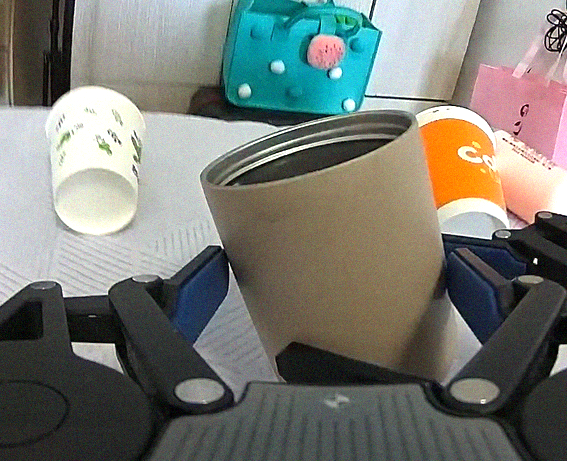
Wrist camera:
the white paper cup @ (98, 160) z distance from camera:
254 millimetres
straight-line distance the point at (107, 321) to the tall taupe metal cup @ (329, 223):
61 millimetres
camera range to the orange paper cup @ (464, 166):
317 millimetres
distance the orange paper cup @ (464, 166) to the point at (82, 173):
255 millimetres
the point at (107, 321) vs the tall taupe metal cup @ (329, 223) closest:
The point at (107, 321)
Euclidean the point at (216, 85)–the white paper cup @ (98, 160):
846 millimetres
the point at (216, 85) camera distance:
1045 millimetres
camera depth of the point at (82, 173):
253 millimetres
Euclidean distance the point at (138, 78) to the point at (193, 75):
129 millimetres
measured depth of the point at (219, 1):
928 millimetres
